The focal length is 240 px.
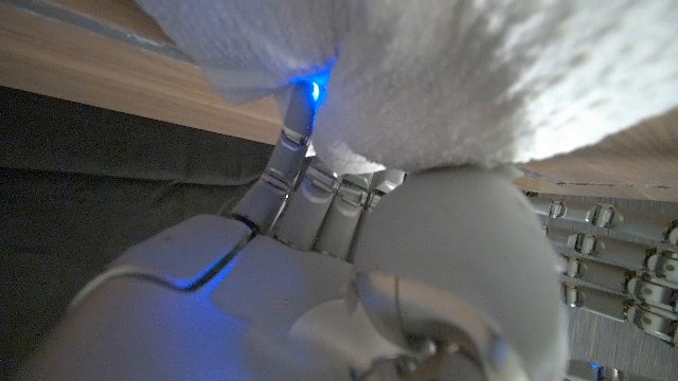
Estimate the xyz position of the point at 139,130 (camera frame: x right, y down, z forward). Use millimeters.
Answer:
(-282, -87, 325)

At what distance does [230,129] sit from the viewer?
0.33 m

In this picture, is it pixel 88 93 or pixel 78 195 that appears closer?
pixel 88 93

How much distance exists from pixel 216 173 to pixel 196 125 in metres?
0.07

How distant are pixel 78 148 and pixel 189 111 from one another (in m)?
0.17

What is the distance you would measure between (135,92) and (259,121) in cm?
10.9

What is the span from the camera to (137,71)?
0.542 feet

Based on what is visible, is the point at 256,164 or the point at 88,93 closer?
the point at 88,93

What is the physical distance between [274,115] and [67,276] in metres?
0.34

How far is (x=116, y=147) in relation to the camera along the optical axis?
31.6cm

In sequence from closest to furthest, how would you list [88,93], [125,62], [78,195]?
[125,62] → [88,93] → [78,195]

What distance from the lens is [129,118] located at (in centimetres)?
32.0

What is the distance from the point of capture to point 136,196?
0.33 m

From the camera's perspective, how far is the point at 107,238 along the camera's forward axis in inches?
12.57

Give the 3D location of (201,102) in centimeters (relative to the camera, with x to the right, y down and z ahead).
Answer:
(-13.2, -8.3, 21.9)

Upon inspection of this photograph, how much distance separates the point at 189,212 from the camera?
359mm

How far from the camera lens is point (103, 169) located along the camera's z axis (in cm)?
31.2
